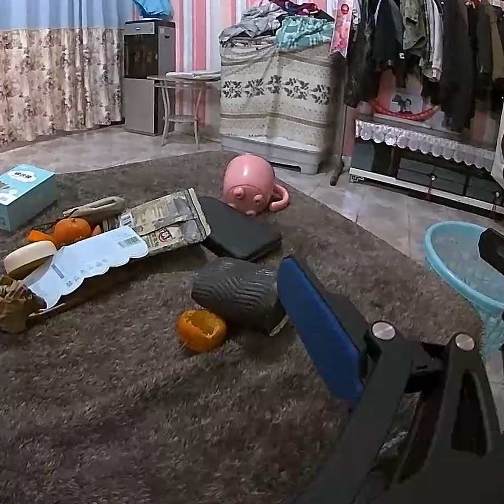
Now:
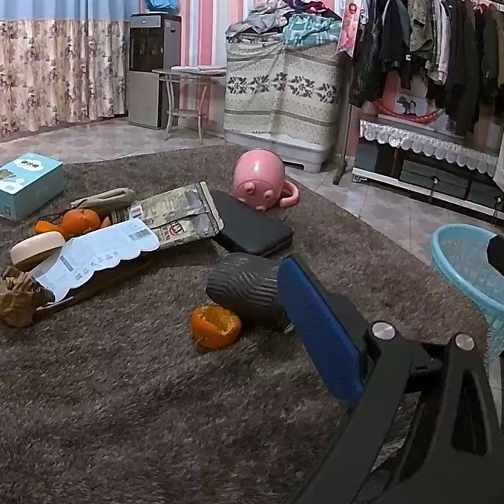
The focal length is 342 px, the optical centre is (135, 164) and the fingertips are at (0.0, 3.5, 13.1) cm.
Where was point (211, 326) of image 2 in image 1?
[196, 330]
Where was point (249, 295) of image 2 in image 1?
[233, 299]
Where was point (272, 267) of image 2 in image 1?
[257, 271]
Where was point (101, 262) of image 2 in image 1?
[91, 269]
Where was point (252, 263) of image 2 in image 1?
[237, 268]
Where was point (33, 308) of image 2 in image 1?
[26, 314]
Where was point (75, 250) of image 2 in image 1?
[66, 258]
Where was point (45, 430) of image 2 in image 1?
[37, 430]
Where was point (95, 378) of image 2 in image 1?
[86, 381]
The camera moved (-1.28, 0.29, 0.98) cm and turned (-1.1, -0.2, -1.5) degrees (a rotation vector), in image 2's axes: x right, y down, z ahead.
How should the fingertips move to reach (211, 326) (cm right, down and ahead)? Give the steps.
In image 1: (196, 330)
Lens distortion: too large to triangulate
Depth by eye ≈ 24.1 cm
Right of the camera ≈ 5.9 cm
Down from the camera ≈ 12.7 cm
From the fingertips = (right, down, depth) - fingertips = (5.9, 12.7, 24.1) - (0.0, 3.5, 13.1) = (5.9, 9.2, 11.0) cm
Between the fingers? no
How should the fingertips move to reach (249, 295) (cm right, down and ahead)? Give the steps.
In image 1: (233, 299)
Lens distortion: too large to triangulate
Depth by eye ≈ 24.7 cm
Right of the camera ≈ 9.0 cm
Down from the camera ≈ 10.4 cm
From the fingertips = (right, down, depth) - fingertips = (9.0, 10.4, 24.7) - (0.0, 3.5, 13.1) = (9.0, 6.9, 11.6) cm
Between the fingers? no
